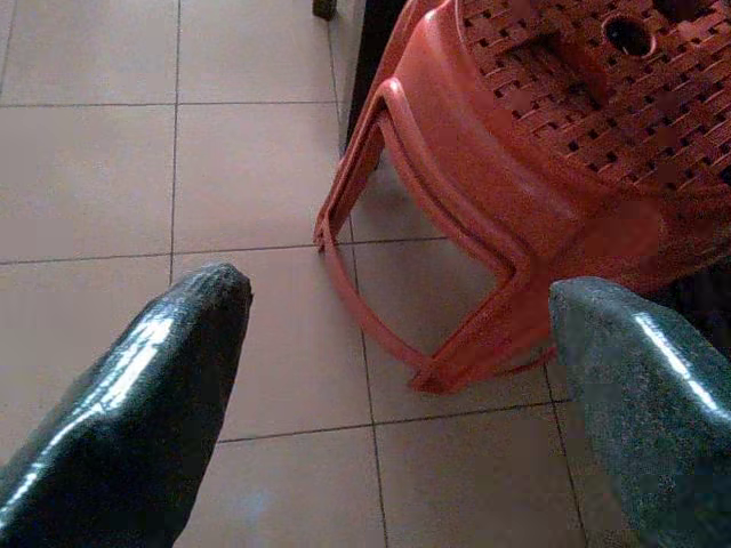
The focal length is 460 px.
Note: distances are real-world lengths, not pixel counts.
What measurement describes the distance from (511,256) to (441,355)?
24.7cm

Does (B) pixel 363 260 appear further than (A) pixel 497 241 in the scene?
Yes

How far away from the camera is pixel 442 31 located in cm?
31.8

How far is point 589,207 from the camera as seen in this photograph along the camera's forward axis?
0.29 metres

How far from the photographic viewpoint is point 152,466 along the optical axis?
0.06 metres

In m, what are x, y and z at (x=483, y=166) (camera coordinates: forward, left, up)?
(0.318, -0.081, 0.070)

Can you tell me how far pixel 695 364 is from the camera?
0.07 meters

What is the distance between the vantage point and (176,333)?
70 millimetres

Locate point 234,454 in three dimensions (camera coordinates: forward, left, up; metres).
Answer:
(0.660, 0.186, -0.264)

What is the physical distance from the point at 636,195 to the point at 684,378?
25.4 cm

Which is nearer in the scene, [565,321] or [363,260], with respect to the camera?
[565,321]

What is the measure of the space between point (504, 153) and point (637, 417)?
0.840ft

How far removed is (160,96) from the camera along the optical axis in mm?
865

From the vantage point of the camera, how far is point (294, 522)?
25.38 inches

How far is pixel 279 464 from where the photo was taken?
66.6cm

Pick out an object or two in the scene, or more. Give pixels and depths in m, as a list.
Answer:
- red plastic stool (538, 170): 0.294 m

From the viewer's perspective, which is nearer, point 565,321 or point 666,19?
point 565,321

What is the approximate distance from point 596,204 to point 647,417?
0.25 m
